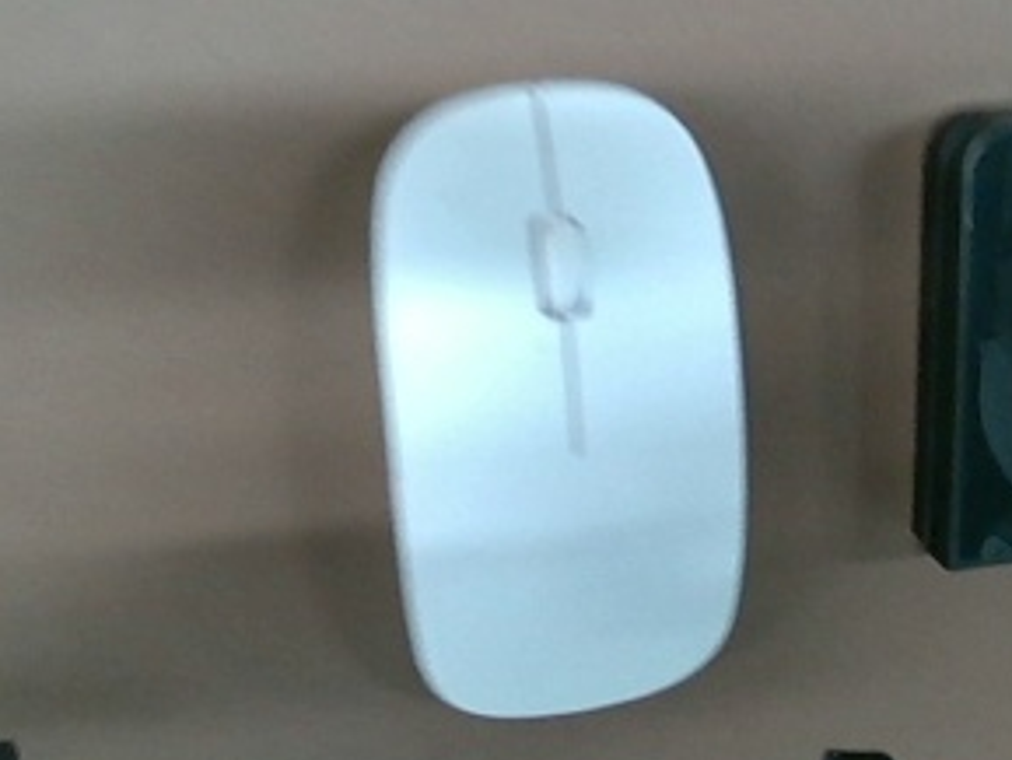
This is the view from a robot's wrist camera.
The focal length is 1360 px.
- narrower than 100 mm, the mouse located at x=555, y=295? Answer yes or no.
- Yes
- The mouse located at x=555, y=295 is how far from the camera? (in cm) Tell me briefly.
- The z-distance from the camera to the mouse located at x=555, y=295 is 22.1 cm.
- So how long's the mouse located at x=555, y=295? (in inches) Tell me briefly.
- The real-world length of the mouse located at x=555, y=295 comes to approximately 4.4 in.
